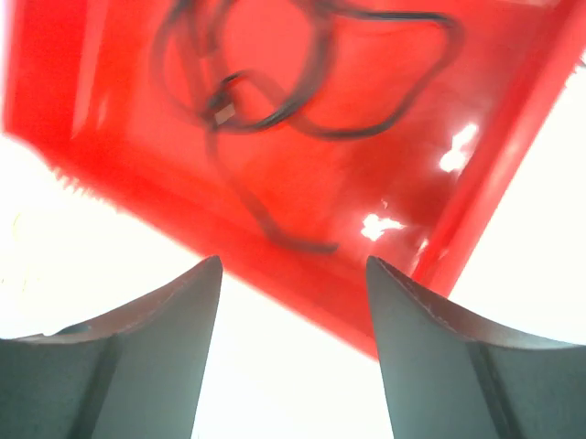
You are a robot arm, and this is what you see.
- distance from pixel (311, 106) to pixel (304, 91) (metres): 0.015
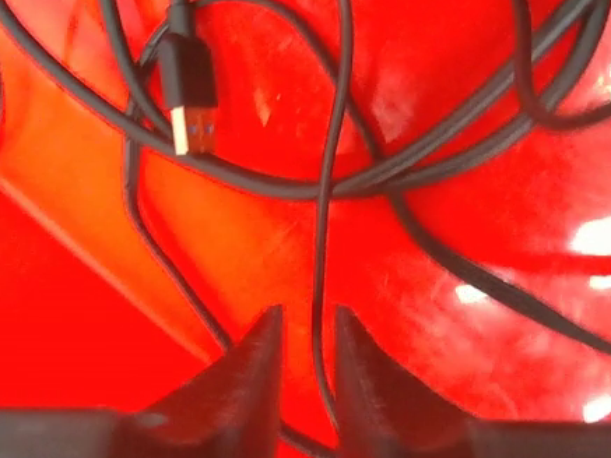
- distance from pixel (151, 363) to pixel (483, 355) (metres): 0.122
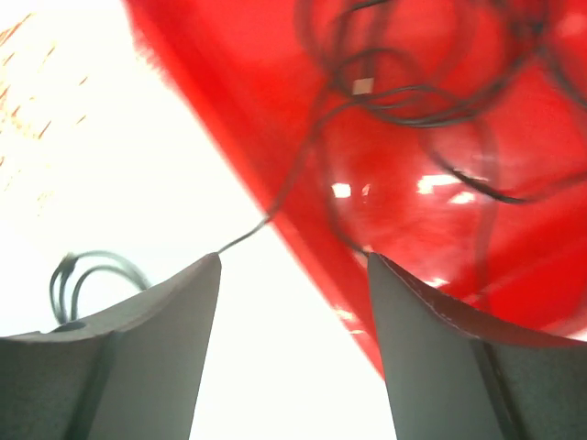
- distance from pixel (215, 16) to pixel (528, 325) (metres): 0.356
